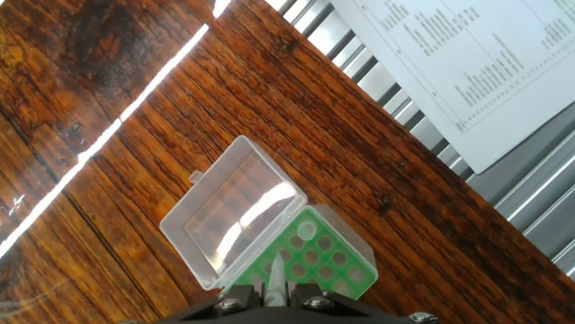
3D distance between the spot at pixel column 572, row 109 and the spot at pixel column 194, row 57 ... 42 centimeters
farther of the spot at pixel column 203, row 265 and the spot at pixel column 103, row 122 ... the spot at pixel column 103, row 122
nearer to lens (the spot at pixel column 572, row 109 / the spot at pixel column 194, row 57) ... the spot at pixel column 572, row 109
